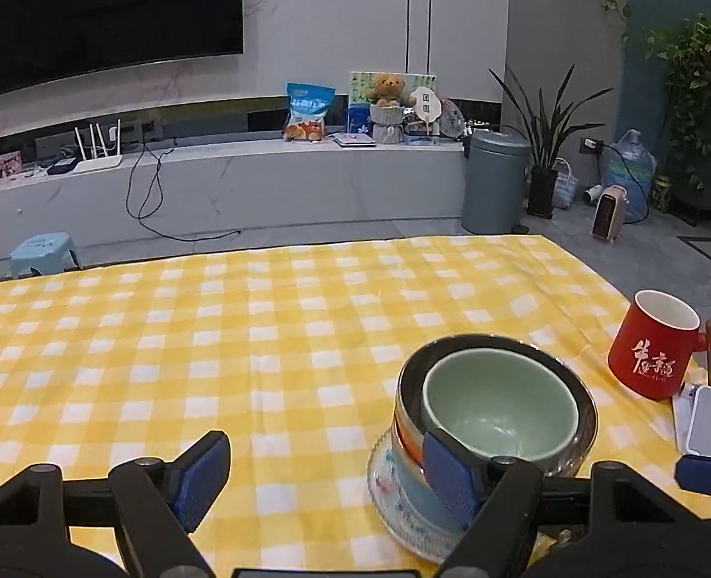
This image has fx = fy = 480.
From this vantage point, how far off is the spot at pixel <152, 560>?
2.3 in.
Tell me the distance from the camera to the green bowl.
12.0 in.
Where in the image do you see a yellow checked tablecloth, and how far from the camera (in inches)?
<68, 359>, 18.1 in
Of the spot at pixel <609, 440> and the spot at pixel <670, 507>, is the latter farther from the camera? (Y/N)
N.
